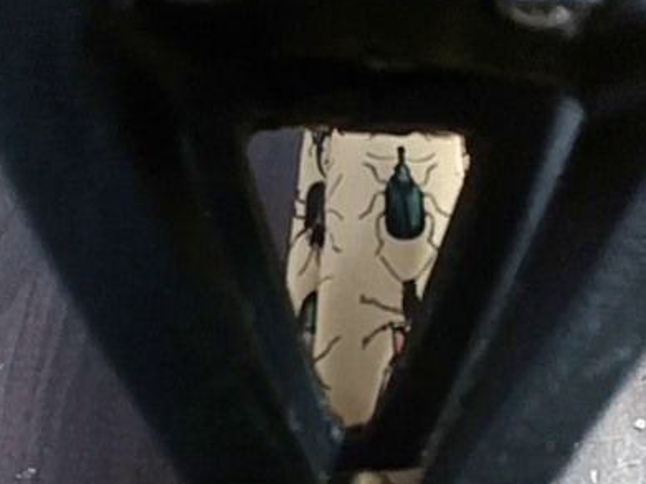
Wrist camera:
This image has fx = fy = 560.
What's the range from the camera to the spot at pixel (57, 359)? 13.7 cm
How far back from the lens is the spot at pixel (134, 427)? 12.2 cm
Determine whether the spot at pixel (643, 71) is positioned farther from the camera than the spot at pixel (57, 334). no
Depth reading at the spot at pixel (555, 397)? 4.0 cm
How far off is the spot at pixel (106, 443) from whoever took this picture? 12.1 cm
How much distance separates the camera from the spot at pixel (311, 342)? 12.0 cm
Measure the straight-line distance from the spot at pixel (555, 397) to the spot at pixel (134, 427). 10.9 cm
